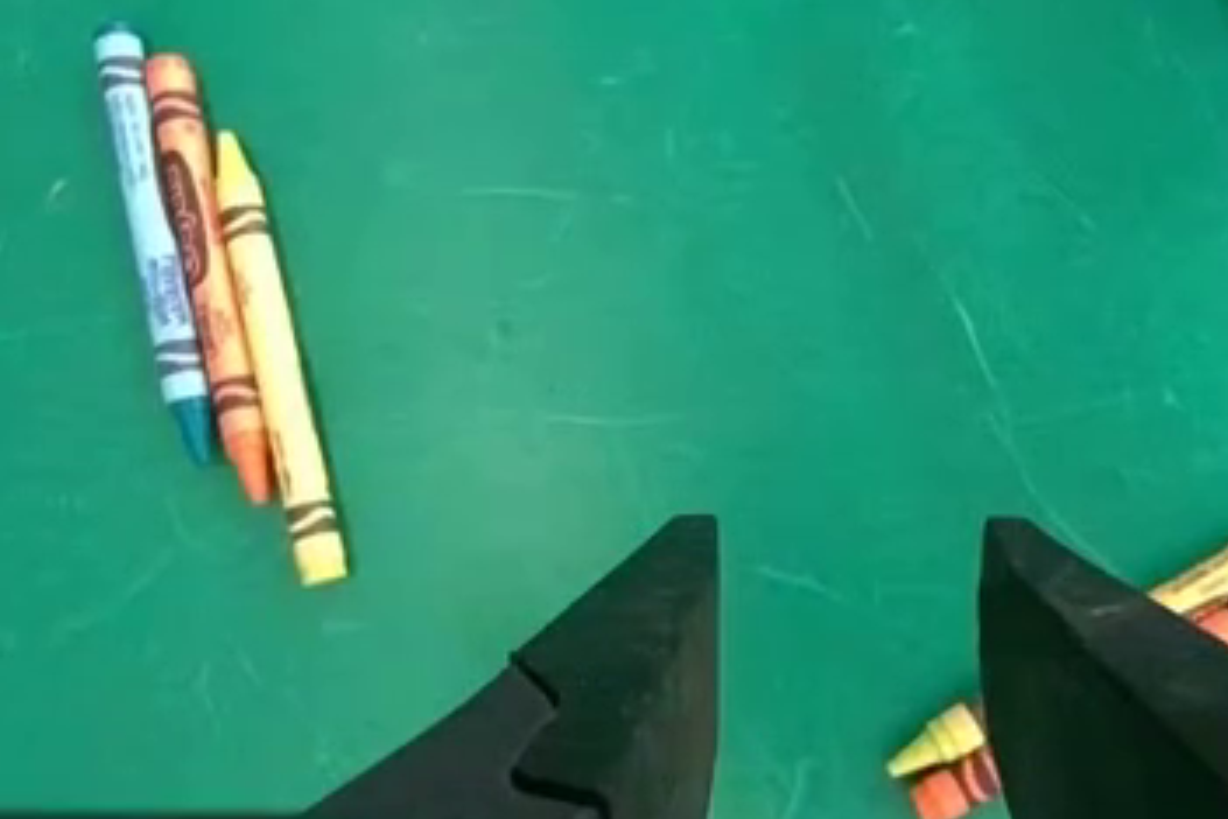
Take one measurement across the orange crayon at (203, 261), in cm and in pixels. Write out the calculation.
Physical size ≈ 9.2 cm
Opposite edges: (162, 53), (250, 499)
Apparent size = √((250 − 162)² + (499 − 53)²) = 455 px
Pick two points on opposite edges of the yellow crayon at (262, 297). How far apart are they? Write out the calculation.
Physical size ≈ 9.1 cm
Opposite edges: (226, 133), (325, 581)
Apparent size = √((325 − 226)² + (581 − 133)²) = 459 px
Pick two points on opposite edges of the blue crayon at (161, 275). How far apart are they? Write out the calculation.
Physical size ≈ 9.0 cm
Opposite edges: (113, 25), (196, 458)
Apparent size = √((196 − 113)² + (458 − 25)²) = 441 px
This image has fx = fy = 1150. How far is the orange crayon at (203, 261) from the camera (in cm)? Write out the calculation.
Distance = focal length × physical size / apparent size = 1150 × 9.2 / 455 = 23.3 cm
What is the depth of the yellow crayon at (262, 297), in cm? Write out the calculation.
Distance = focal length × physical size / apparent size = 1150 × 9.1 / 459 = 22.8 cm
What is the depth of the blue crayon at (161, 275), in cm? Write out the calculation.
Distance = focal length × physical size / apparent size = 1150 × 9.0 / 441 = 23.5 cm
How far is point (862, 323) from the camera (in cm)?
22.7
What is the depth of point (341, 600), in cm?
21.8
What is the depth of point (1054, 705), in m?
0.09
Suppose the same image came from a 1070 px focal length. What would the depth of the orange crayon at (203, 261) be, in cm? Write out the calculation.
Distance = focal length × physical size / apparent size = 1070 × 9.2 / 455 = 21.6 cm
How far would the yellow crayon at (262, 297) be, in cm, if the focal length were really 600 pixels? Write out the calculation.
Distance = focal length × physical size / apparent size = 600 × 9.1 / 459 = 11.9 cm
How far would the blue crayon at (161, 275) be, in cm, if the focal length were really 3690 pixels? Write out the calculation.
Distance = focal length × physical size / apparent size = 3690 × 9.0 / 441 = 75.3 cm
